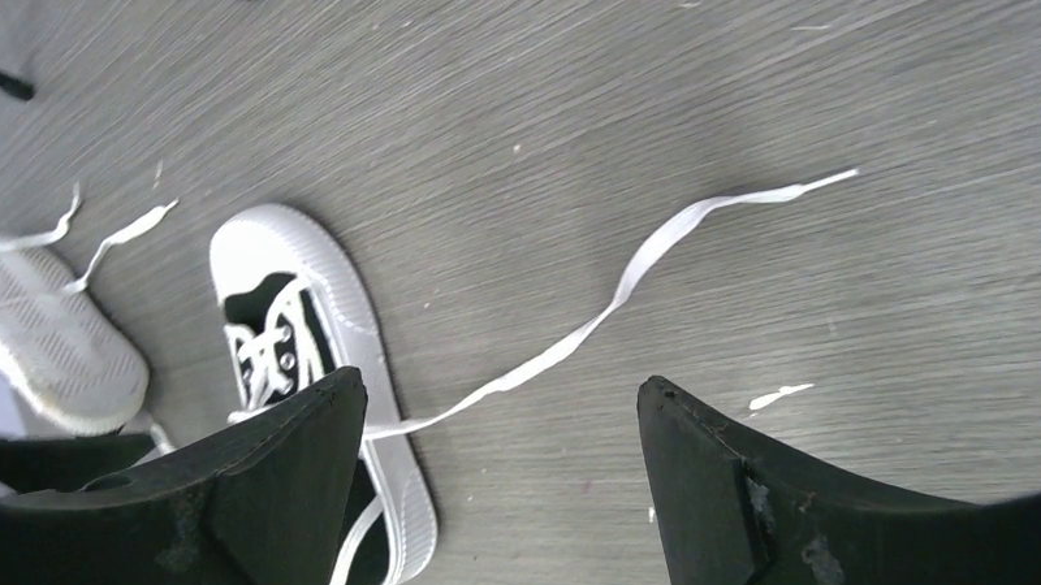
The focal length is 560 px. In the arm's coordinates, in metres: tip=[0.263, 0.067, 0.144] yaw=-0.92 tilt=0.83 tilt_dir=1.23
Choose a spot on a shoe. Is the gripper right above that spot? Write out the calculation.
Shoe: pixel (268, 247)
Going straight down, the gripper lands at: (648, 299)
Error right in the picture ≈ -0.210 m
Error up in the picture ≈ 0.016 m
Picture right, in the arm's axes = (cos(yaw), sin(yaw)) = (cos(-0.92), sin(-0.92)) = (0.606, -0.796)
Picture up, in the arm's axes = (-sin(yaw), cos(yaw)) = (0.796, 0.606)
Move = error right · picture right + error up · picture up = -0.210 · (0.606, -0.796) + 0.016 · (0.796, 0.606) = (-0.115, 0.177) m
Target = tip + move = (0.263, 0.067) + (-0.115, 0.177) = (0.148, 0.244) m
Distance to move = √((-0.115)² + 0.177²) = 0.211 m
Lined up (within 0.02 m)? 0.211 ≥ 0.02, so no
